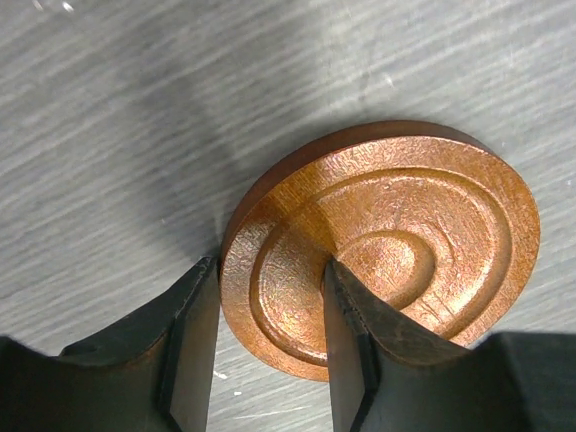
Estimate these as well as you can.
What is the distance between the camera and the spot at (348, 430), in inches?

About 3in

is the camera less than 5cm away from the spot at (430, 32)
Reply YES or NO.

NO

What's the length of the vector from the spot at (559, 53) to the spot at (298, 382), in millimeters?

About 157mm

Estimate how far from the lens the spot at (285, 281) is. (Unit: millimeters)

About 147mm

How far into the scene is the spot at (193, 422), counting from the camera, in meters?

About 0.10m

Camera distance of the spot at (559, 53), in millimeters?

About 122mm

